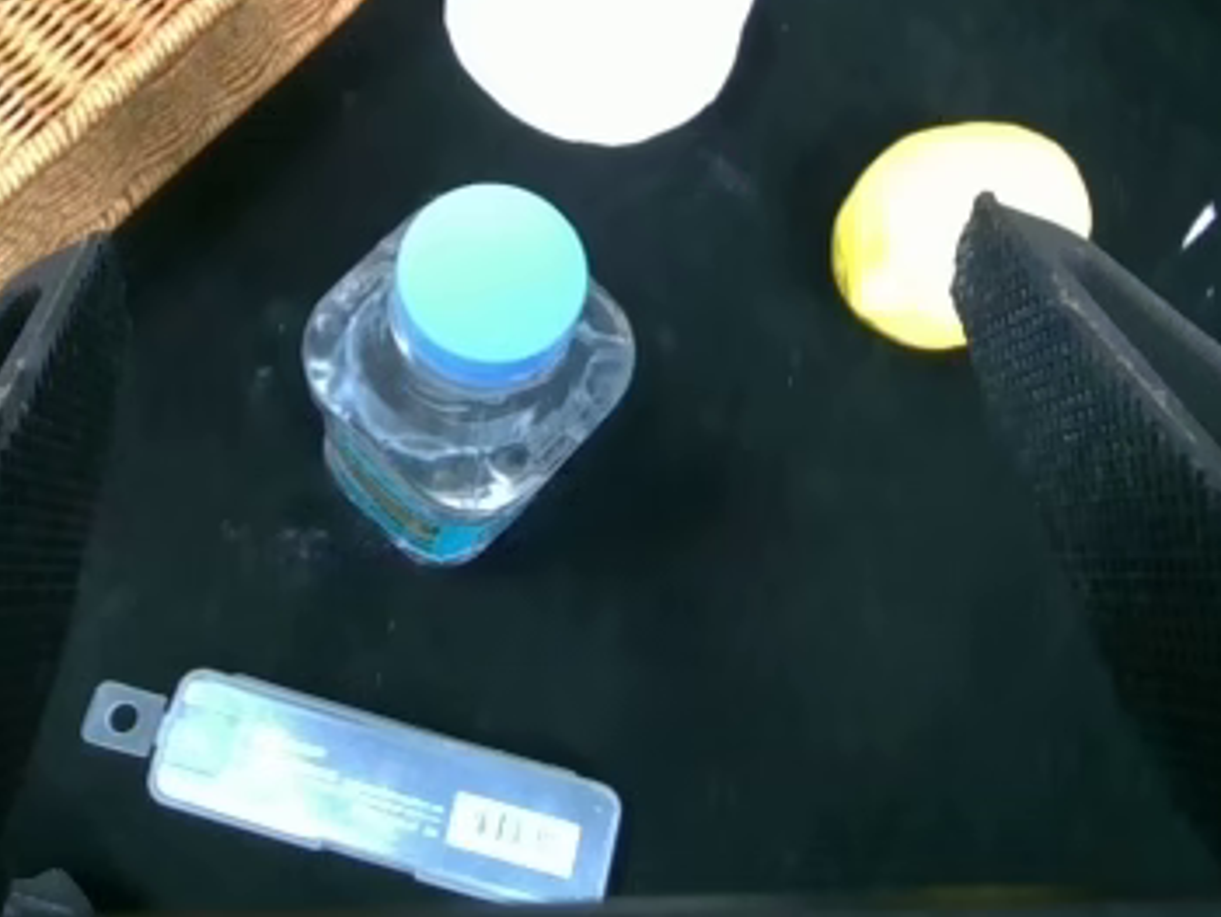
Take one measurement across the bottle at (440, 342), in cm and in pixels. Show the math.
Physical size ≈ 5.5 cm
Endpoints: (361, 263), (560, 462)
Apparent size = √((560 - 361)² + (462 - 263)²) = 281 px
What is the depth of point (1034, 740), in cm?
32.2
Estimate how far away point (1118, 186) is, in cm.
38.6
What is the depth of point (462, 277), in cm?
18.2
